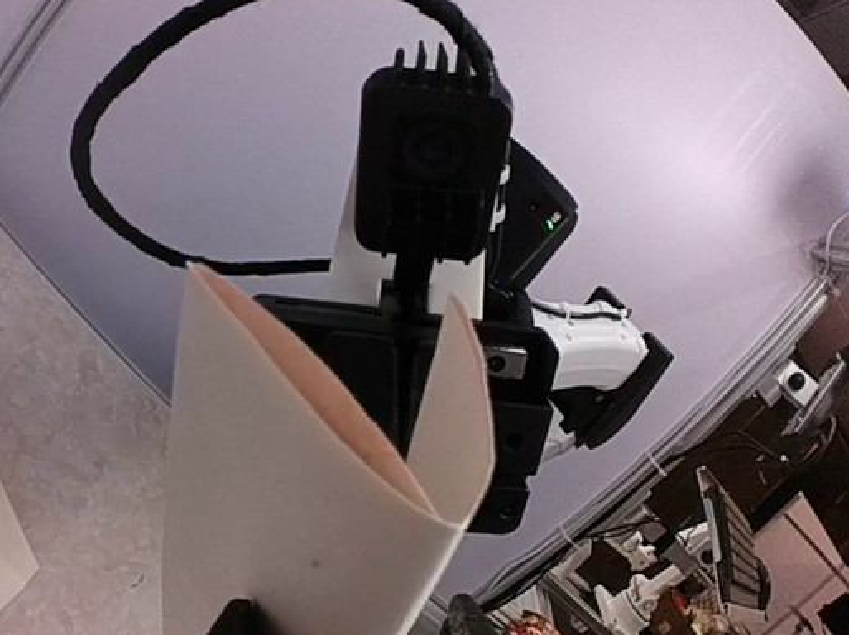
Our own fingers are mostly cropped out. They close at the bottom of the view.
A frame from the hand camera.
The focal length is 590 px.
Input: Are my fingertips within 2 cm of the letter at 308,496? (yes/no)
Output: No
